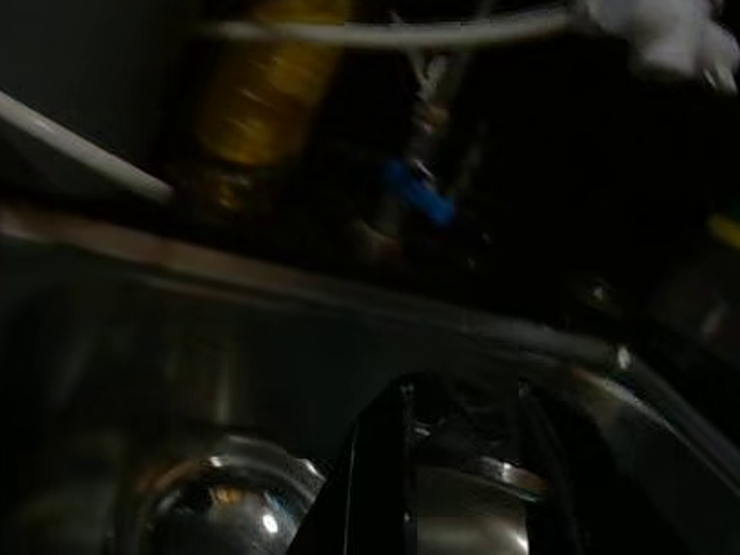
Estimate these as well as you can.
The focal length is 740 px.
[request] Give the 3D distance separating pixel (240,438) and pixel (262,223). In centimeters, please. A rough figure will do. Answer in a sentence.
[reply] The segment joining pixel (240,438) and pixel (262,223) has a length of 15 cm.
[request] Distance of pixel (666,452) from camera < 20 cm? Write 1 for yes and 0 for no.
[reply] 0
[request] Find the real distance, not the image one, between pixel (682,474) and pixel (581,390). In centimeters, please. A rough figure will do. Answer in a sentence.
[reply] Pixel (682,474) and pixel (581,390) are 10 cm apart.
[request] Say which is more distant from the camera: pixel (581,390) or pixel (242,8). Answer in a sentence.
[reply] Comparing pixel (581,390) with pixel (242,8), the object at greater depth is pixel (581,390).
